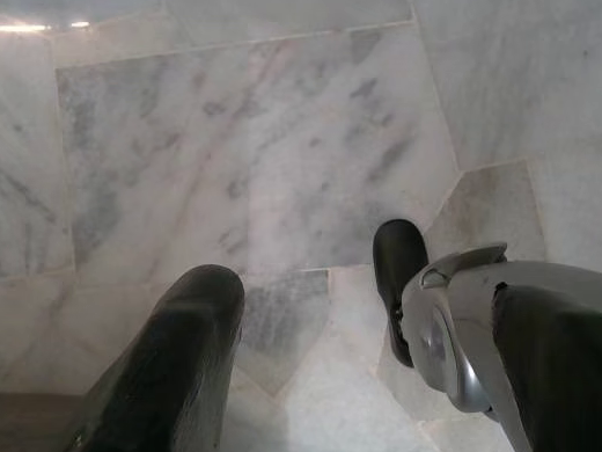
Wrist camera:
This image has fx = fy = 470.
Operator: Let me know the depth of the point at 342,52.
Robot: Maybe 0.648 meters.
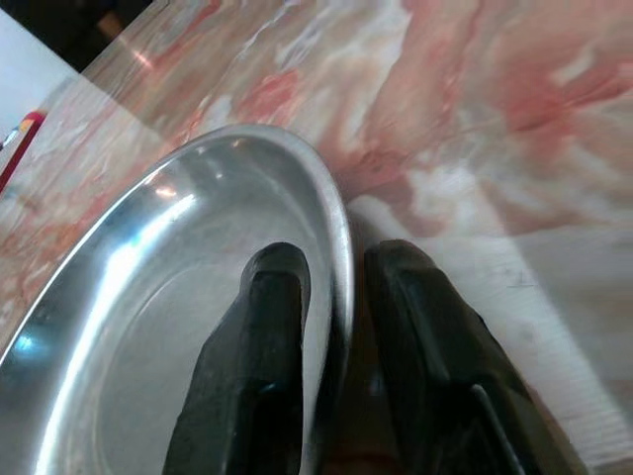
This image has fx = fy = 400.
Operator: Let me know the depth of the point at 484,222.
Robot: Maybe 0.117 meters.
